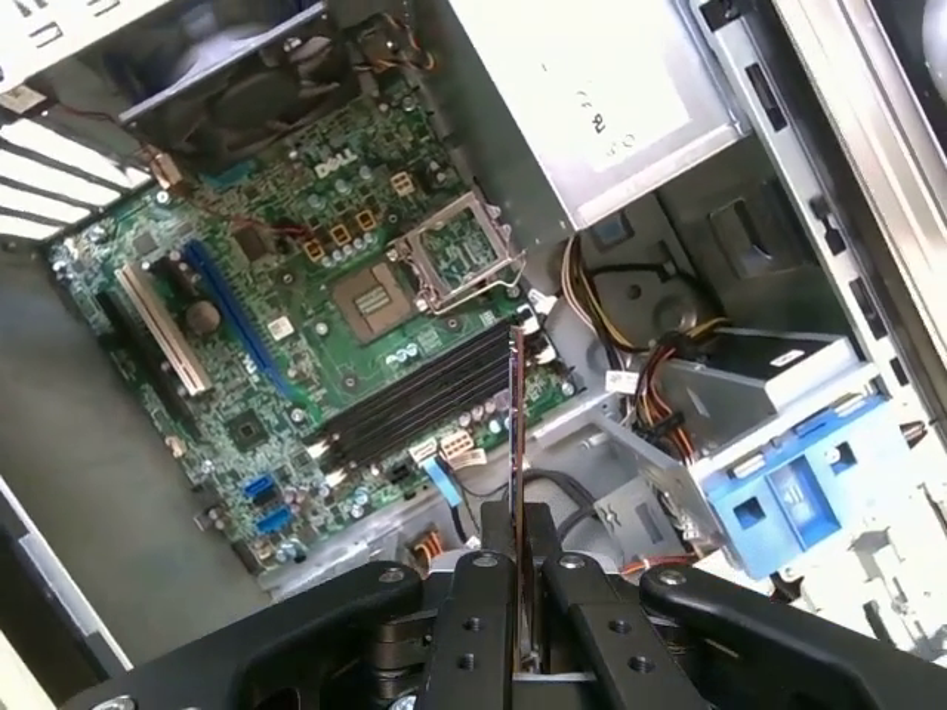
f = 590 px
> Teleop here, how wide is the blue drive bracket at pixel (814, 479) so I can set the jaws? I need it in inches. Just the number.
1.7
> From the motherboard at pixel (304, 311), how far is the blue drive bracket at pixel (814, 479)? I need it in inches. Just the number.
11.3
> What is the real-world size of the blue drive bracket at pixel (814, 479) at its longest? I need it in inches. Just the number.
3.2
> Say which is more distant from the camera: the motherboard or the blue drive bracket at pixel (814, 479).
motherboard
